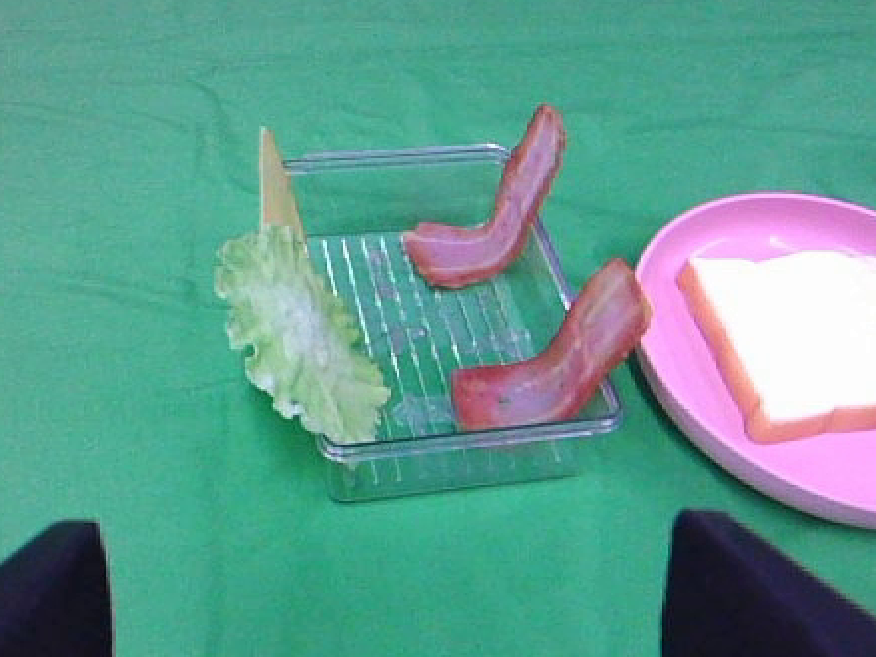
Sweeping the lettuce near 296,328 closer to the bread near 833,340: fingers go on which side of the lettuce near 296,328, right or left, in the camera view? left
Judging by the camera image, is 'the gripper is not to the right of the bread near 833,340' true or false? true
A card covers exactly one half of the image, left or right. Which half must it be if the lettuce near 296,328 is showing? right
